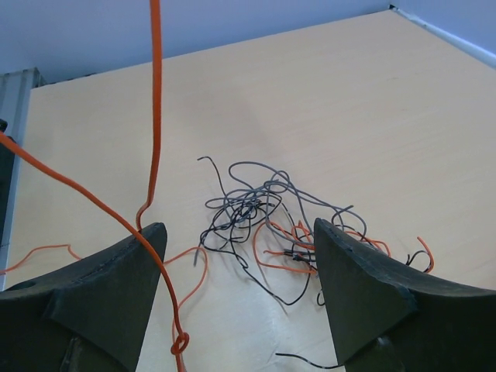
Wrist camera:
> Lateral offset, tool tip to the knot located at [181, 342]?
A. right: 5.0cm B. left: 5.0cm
B
